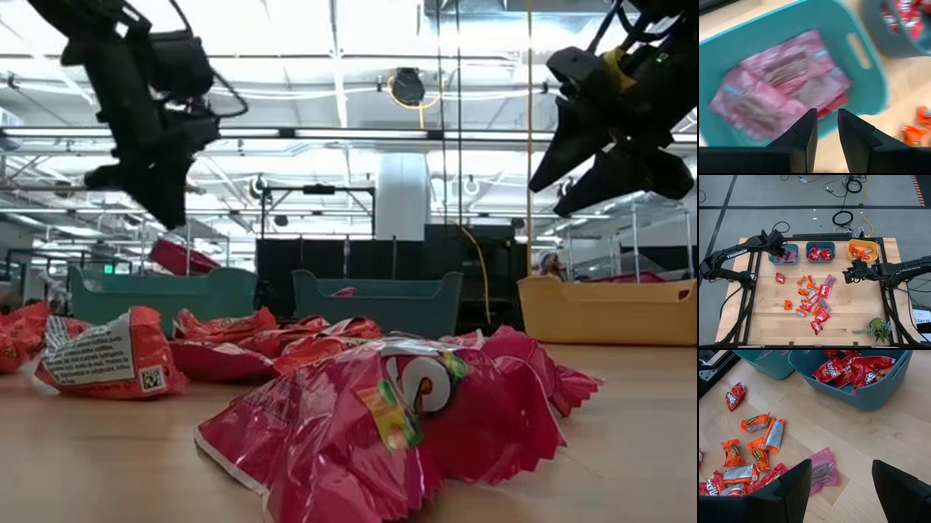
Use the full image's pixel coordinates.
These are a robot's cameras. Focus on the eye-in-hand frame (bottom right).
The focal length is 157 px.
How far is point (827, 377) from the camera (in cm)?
32.0
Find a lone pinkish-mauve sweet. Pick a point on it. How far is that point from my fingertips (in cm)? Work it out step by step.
Where the fingertips would meet: pixel (843, 463), depth: about 10.9 cm
Lone pinkish-mauve sweet: pixel (822, 471), depth: about 25.0 cm
Ahead = object depth - fingertip depth = 25.0 - 10.9 = 14.1 cm
Right of the fingertips: about -1.9 cm
Down from the fingertips: about 3.6 cm
Distance = sqrt(ahead^2 + right^2 + down^2) = sqrt(14.1^2 + (-1.9)^2 + 3.6^2) = 14.7 cm
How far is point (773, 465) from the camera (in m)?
0.297
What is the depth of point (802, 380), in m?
0.381
